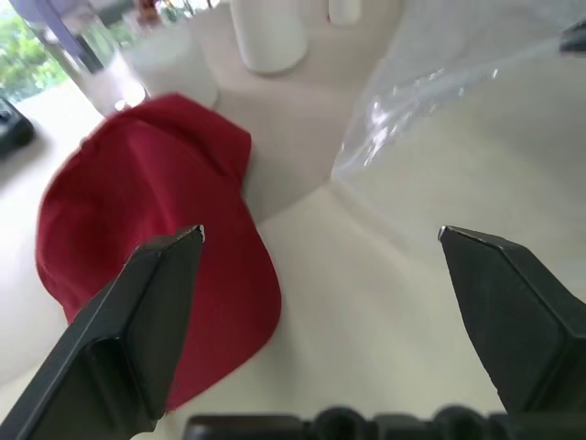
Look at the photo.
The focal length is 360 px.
<question>what is distance between the cap at pixel [212, 202] and the surface at [113, 364]</question>
<answer>20.9 cm</answer>
<question>I'm wondering how far the surface at [39, 114] is from the surface at [169, 277].</question>
<answer>44.0 cm</answer>
<question>From the camera's viewpoint, is the surface at [345, 24] closer in than the surface at [34, 318]?</question>
<answer>no</answer>
<question>How distant is the surface at [226, 106] from the surface at [345, 24]?</question>
<answer>17.5 cm</answer>
